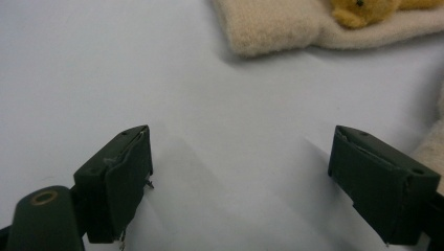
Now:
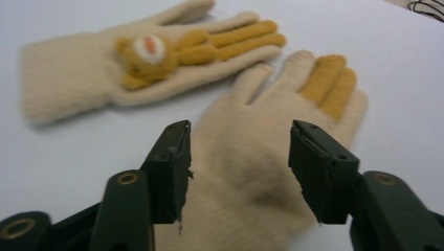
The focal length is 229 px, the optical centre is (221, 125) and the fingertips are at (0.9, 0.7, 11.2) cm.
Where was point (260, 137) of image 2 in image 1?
out of view
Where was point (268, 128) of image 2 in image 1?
out of view
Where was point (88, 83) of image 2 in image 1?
[303, 13]
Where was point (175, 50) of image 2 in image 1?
out of view
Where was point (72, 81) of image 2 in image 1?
[286, 9]
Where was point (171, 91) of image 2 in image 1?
[396, 35]
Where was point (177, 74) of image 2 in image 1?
[396, 18]
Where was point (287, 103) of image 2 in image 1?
out of view
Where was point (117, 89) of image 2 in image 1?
[334, 25]
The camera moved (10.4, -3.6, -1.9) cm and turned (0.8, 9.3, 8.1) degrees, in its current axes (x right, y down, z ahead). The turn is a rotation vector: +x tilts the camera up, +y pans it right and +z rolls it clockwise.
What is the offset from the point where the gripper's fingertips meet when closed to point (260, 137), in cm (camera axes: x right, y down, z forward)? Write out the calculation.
Same point in image 1: out of view, so can't triangulate
Estimated depth: about 13.7 cm
Right of the camera = (x - centre x) * depth / focal length = (260 - 221) * 13.7 / 229 = 2.3 cm
Down from the camera = (y - centre y) * depth / focal length = (137 - 125) * 13.7 / 229 = 0.7 cm
From the fingertips = (right, down, depth) - fingertips = (2.3, 0.7, 13.7) - (0.9, 0.7, 11.2) = (1.4, 0.0, 2.5) cm
Would the fingertips close on that exact spot? no
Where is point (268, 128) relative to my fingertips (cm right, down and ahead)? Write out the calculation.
Same point in image 1: out of view, so can't triangulate
Estimated depth: about 14.6 cm
Right of the camera = (x - centre x) * depth / focal length = (268 - 221) * 14.6 / 229 = 3.0 cm
Down from the camera = (y - centre y) * depth / focal length = (128 - 125) * 14.6 / 229 = 0.2 cm
From the fingertips = (right, down, depth) - fingertips = (3.0, 0.2, 14.6) - (0.9, 0.7, 11.2) = (2.1, -0.5, 3.4) cm
Would the fingertips close on that exact spot? no
